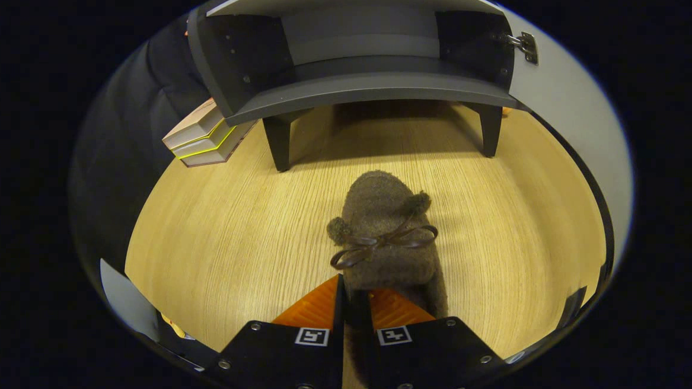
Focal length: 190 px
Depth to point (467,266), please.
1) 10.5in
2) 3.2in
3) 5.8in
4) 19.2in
3
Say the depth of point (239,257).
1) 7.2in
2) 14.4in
1
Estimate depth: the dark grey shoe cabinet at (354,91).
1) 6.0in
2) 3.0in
1
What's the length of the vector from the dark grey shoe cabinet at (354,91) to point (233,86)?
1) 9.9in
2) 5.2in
2
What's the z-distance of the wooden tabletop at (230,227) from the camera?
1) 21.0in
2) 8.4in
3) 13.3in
2
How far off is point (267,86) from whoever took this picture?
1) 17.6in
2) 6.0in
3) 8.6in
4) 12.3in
3
